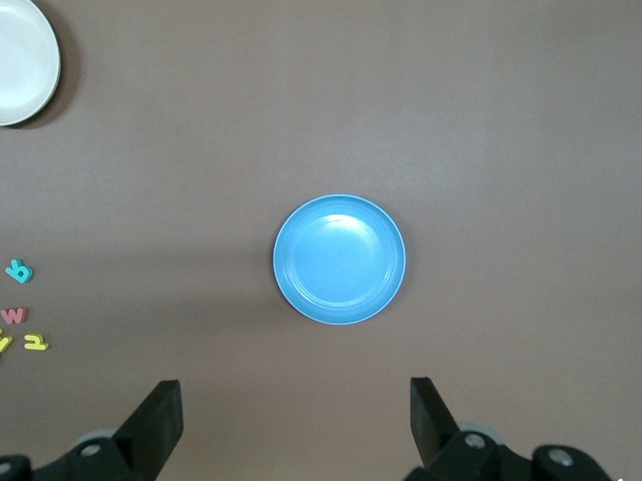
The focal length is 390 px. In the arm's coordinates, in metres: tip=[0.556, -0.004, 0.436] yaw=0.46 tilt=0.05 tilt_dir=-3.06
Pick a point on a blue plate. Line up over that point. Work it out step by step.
Blue plate: at (339, 251)
Spot straight below the gripper: (325, 253)
Offset right in the image ≈ 0.022 m
Offset up in the image ≈ 0.004 m
Image right, in the arm's axes = (cos(yaw), sin(yaw)) = (cos(0.46), sin(0.46)) = (0.896, 0.444)
Image up, in the arm's axes = (-sin(yaw), cos(yaw)) = (-0.444, 0.896)
Move = offset right × image right + offset up × image up = 0.022 × (0.896, 0.444) + 0.004 × (-0.444, 0.896) = (0.018, 0.013) m
Goal = tip + move = (0.556, -0.004) + (0.018, 0.013) = (0.574, 0.009) m
Length of the move = √(0.018² + 0.013²) = 0.022 m
Already lined up (within 0.02 m)? 0.022 ≥ 0.02, so no
